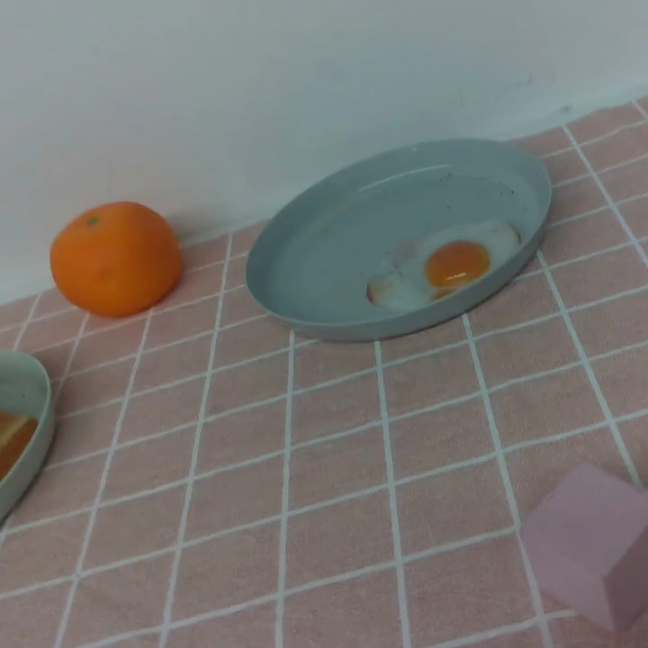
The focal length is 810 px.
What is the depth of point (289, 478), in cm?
36.9
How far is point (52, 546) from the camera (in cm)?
38.0
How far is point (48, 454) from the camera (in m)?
0.44
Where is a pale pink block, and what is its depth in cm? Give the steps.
Pixel: (597, 545)
Edge pixels: (564, 604), (634, 485)
Apparent span = √((634 − 564)² + (604 − 485)²) = 138 px
Actual span ≈ 4.7 cm
Distance from the camera = focal length × actual span ÷ apparent span = 810 × 4.7 ÷ 138 = 27.6 cm
